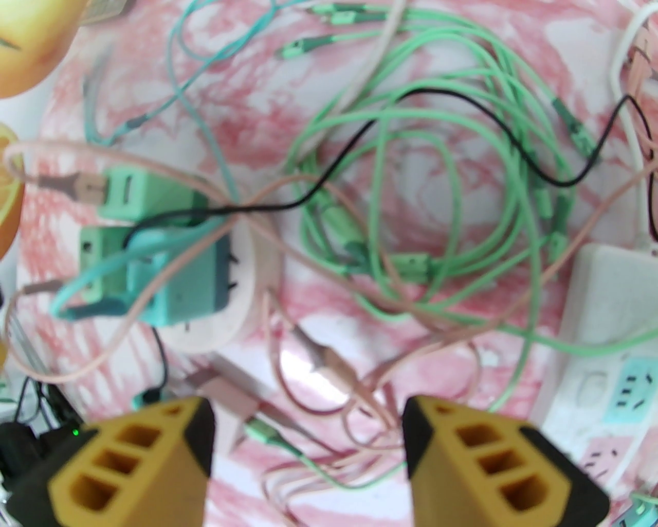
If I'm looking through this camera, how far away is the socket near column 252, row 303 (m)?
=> The depth is 0.171 m.
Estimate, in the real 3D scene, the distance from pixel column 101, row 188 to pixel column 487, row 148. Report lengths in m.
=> approx 0.181 m
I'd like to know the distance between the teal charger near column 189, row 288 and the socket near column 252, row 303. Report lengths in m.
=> The distance is about 0.038 m.
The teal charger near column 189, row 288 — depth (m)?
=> I'd estimate 0.143 m.
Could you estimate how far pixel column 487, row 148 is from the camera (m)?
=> Somewhere near 0.143 m.
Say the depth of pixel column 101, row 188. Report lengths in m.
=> It's roughly 0.133 m from the lens.
